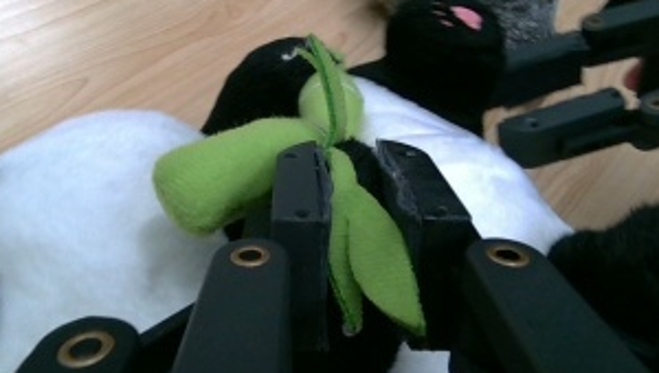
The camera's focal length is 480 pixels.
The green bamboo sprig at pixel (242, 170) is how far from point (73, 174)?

about 3.9 cm

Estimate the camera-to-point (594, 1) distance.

about 40.6 cm

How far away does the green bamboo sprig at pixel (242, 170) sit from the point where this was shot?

about 10.0 cm

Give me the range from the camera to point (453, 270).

about 8.2 cm

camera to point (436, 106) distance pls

about 16.7 cm

